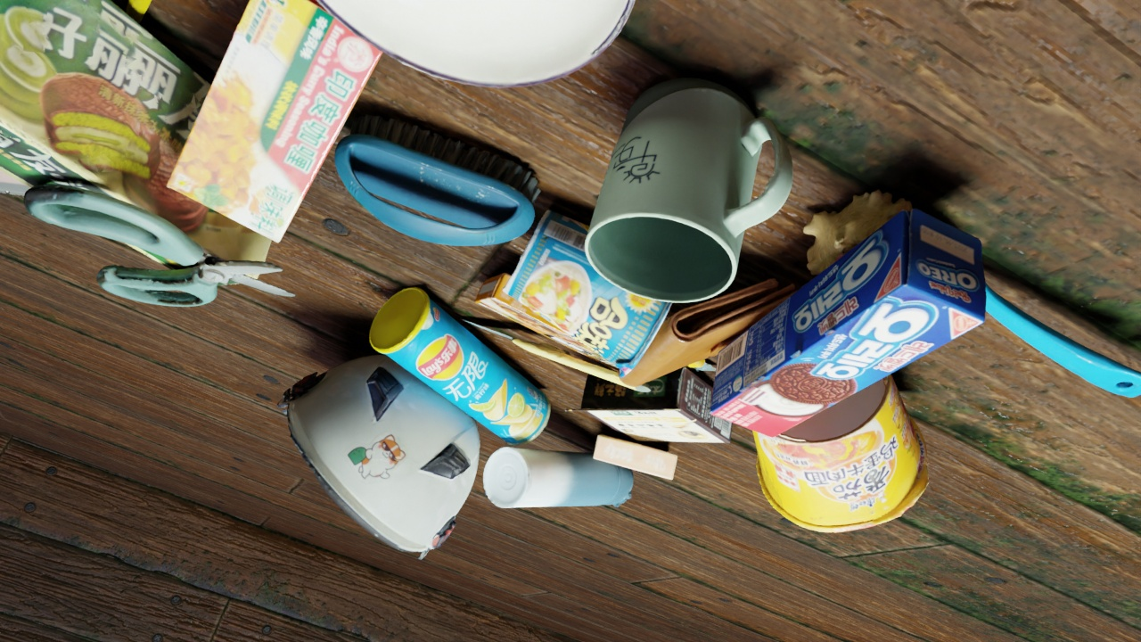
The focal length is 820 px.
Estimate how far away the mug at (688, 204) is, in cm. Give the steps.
Opposite edges: (724, 88), (642, 296)
True size parallel to the image plane: about 12.4 cm
Size in pixels = sqrt((724 - 642)^2 + (296 - 88)^2) = 224 px
Distance from the camera = focal length * true size / size in pixels = 820 * 12.4 / 224 = 45.4 cm
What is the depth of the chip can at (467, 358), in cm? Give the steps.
Opposite edges: (382, 305), (537, 437)
True size parallel to the image plane: about 20.7 cm
Size in pixels = sqrt((537 - 382)^2 + (437 - 305)^2) = 204 px
Distance from the camera = focal length * true size / size in pixels = 820 * 20.7 / 204 = 83.2 cm
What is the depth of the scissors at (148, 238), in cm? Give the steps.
Opposite edges: (32, 187), (292, 296)
True size parallel to the image plane: about 18.8 cm
Size in pixels = sqrt((292 - 32)^2 + (296 - 187)^2) = 282 px
Distance from the camera = focal length * true size / size in pixels = 820 * 18.8 / 282 = 54.7 cm
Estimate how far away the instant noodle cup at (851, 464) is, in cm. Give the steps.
Opposite edges: (766, 499), (920, 435)
True size parallel to the image plane: about 13.4 cm
Size in pixels = sqrt((920 - 766)^2 + (499 - 435)^2) = 167 px
Distance from the camera = focal length * true size / size in pixels = 820 * 13.4 / 167 = 65.8 cm
